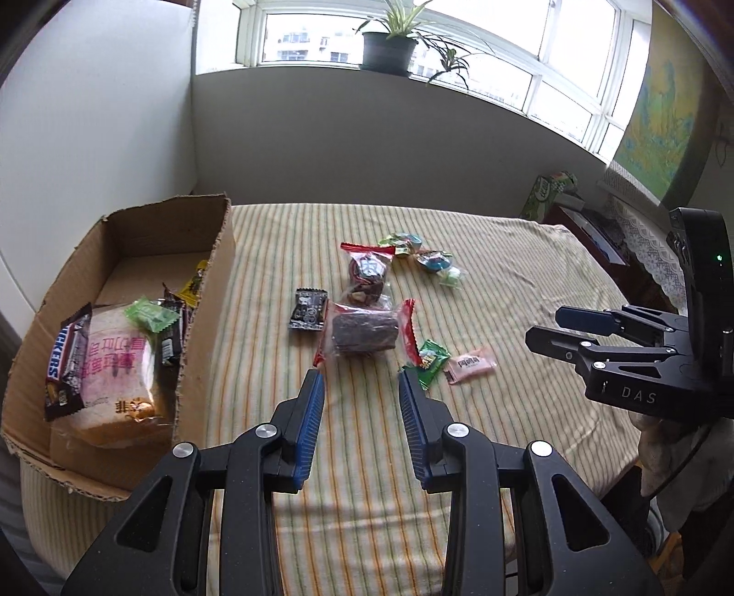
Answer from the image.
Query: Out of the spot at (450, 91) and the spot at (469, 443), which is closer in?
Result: spot at (469, 443)
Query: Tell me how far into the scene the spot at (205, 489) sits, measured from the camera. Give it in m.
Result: 0.062
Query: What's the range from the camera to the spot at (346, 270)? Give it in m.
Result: 0.280
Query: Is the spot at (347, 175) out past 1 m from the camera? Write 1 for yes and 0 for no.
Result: 0
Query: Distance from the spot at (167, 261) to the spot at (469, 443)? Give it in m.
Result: 0.309
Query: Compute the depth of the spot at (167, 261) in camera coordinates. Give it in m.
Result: 0.247
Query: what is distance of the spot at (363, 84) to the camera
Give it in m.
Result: 0.548
